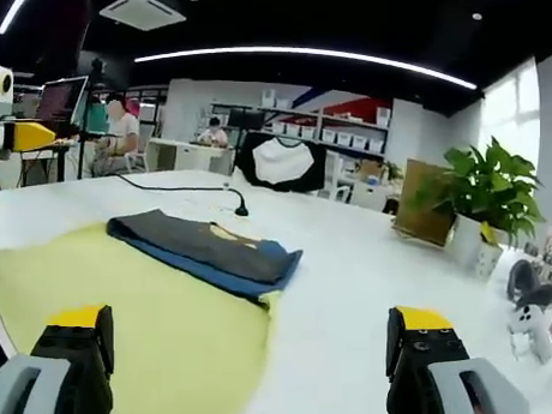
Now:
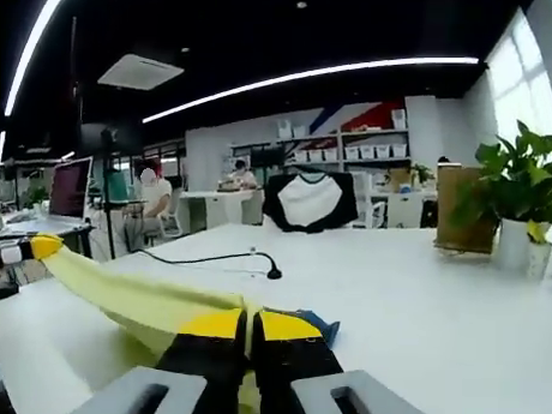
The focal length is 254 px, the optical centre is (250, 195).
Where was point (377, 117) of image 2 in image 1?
[361, 109]
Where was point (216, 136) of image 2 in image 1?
[200, 90]
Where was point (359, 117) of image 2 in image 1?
[344, 104]
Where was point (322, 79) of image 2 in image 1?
[317, 60]
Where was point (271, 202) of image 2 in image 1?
[244, 157]
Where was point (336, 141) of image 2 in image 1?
[316, 121]
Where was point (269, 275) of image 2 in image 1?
[237, 211]
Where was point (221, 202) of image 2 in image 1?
[191, 153]
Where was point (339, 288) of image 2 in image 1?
[299, 234]
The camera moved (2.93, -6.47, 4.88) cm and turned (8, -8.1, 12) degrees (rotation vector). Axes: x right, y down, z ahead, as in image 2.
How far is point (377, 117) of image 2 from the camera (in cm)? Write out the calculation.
Same point in image 1: (361, 109)
Lens distortion: too large to triangulate
Estimated depth ~ 460.6 cm
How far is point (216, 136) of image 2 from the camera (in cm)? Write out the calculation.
Same point in image 1: (200, 90)
Lens distortion: too large to triangulate
Estimated depth ~ 644.4 cm
